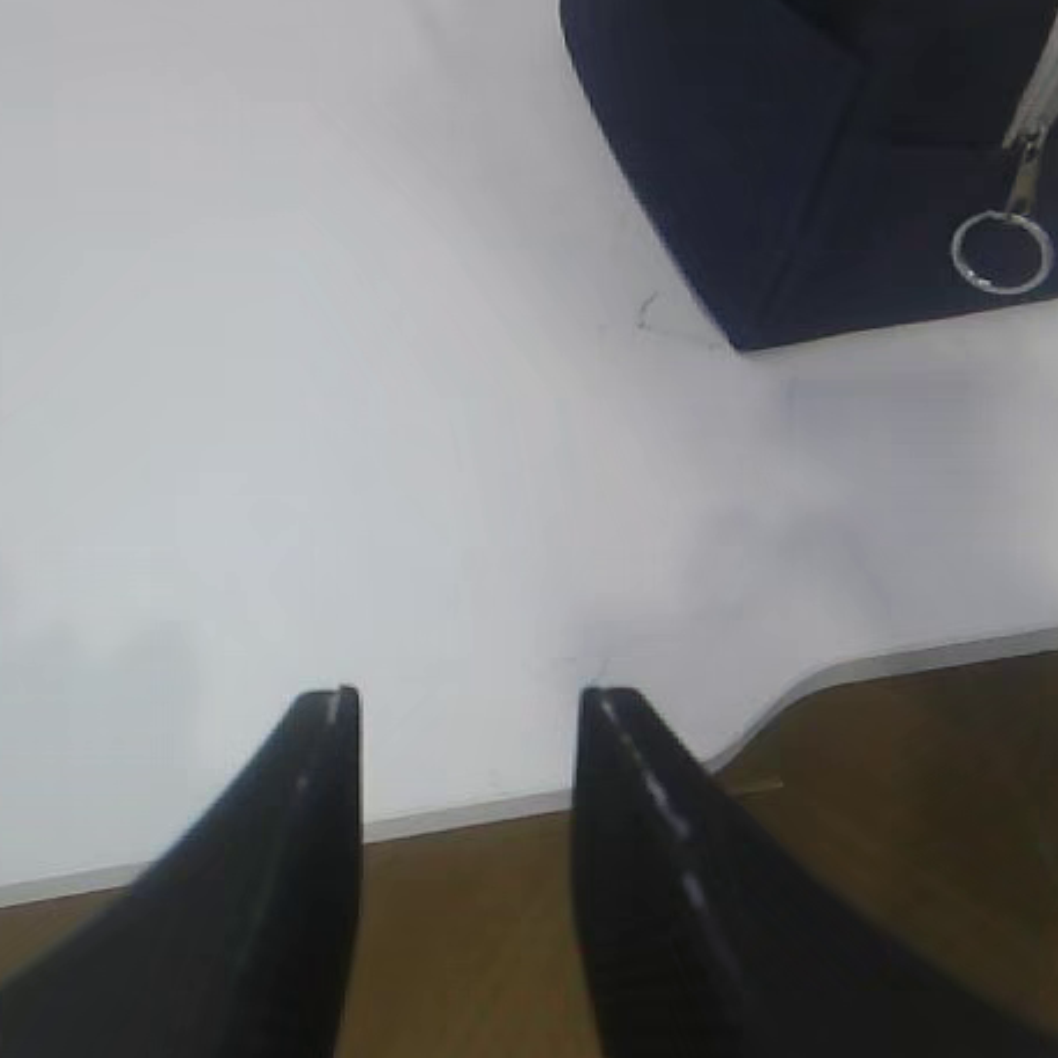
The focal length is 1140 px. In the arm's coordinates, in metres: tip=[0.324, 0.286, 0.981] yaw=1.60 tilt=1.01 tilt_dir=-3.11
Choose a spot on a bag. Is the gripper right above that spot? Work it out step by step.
Bag: at (860, 140)
Where the gripper would land: below the picture
Offset right in the picture ≈ 0.114 m
Offset up in the picture ≈ 0.231 m
Picture right, in the arm's axes = (cos(yaw), sin(yaw)) = (cos(1.60), sin(1.60)) = (-0.029, 1.000)
Picture up, in the arm's axes = (-sin(yaw), cos(yaw)) = (-1.000, -0.029)
Move = offset right * picture right + offset up * picture up = 0.114 * (-0.029, 1.000) + 0.231 * (-1.000, -0.029) = (-0.234, 0.107) m
Target = tip + move = (0.324, 0.286) + (-0.234, 0.107) = (0.090, 0.393) m
Length of the move = sqrt((-0.234)^2 + 0.107^2) = 0.257 m
Lined up (within 0.02 m)? 0.257 >= 0.02, so no
